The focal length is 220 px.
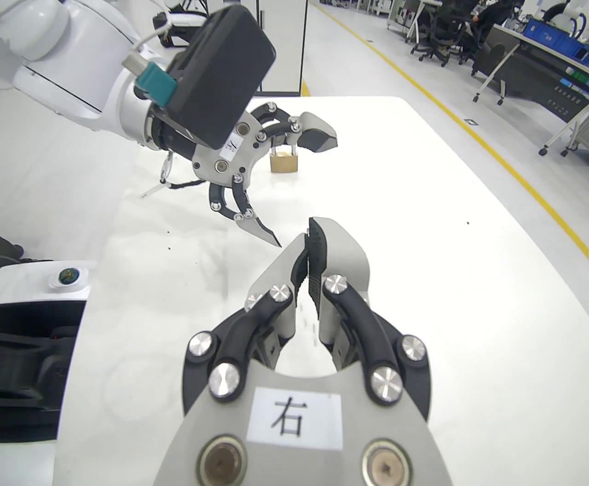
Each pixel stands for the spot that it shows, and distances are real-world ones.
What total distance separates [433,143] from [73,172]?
2.23m

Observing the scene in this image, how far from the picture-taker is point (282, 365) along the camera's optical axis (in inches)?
8.06

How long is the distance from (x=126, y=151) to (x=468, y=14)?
488.0 centimetres

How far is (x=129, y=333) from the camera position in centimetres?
21.7

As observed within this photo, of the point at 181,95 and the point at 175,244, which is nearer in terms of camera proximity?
the point at 181,95

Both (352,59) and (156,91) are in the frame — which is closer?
(156,91)

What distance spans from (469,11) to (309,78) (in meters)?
2.76

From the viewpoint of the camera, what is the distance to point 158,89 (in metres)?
0.11

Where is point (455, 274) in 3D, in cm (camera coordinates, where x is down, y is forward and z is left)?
(5.5, 27.0, -19.7)

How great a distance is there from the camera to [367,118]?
0.49 meters

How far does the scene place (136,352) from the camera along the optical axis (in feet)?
0.68

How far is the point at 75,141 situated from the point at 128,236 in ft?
7.80

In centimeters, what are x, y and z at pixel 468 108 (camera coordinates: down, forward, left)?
(-137.7, 237.4, -190.6)

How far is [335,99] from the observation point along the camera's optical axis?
543mm

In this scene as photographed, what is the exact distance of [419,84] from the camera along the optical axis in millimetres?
2716

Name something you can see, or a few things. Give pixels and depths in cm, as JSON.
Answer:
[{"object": "padlock", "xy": [284, 163], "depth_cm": 35.3}]

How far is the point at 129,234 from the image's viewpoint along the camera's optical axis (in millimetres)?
292

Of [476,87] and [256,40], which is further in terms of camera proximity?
[476,87]
